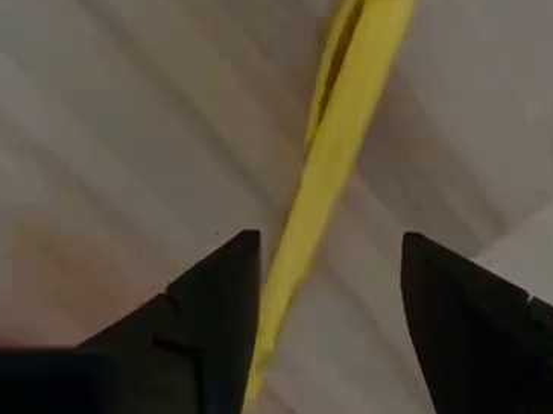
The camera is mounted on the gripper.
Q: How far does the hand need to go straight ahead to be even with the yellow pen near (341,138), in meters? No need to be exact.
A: 0.03
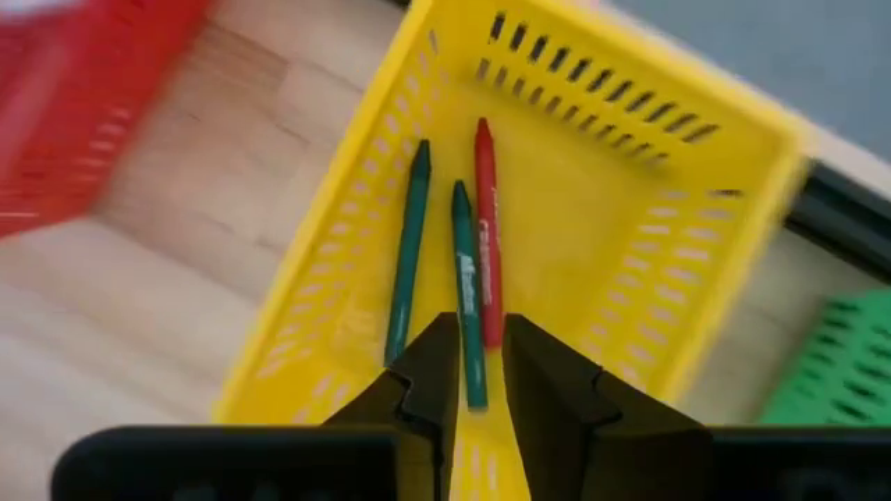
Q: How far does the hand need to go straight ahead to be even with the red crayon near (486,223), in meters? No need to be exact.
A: 0.07
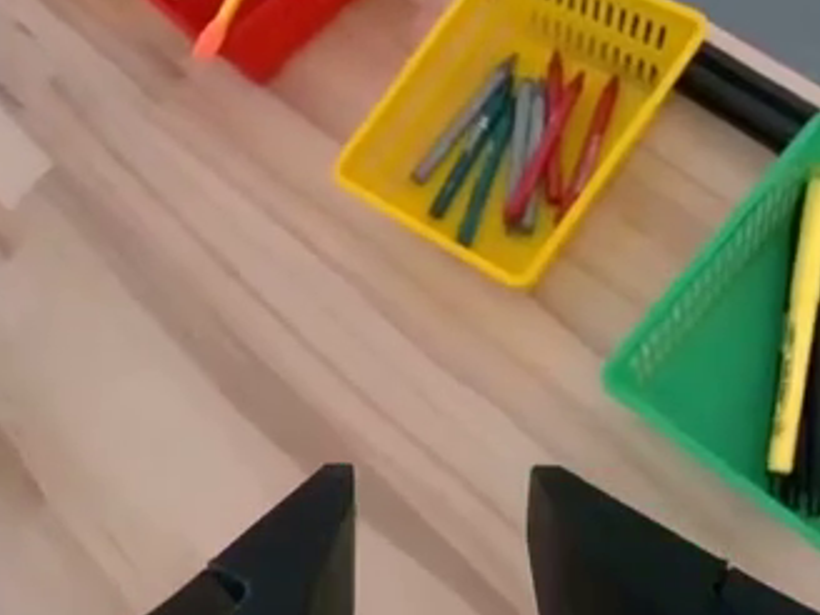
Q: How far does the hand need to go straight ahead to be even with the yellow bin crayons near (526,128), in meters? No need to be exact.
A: 0.34
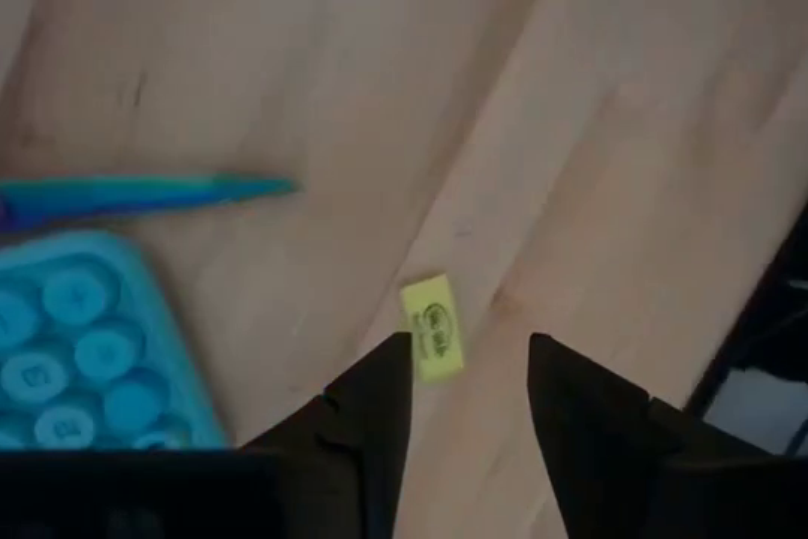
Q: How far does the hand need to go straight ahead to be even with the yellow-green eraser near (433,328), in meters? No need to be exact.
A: 0.10
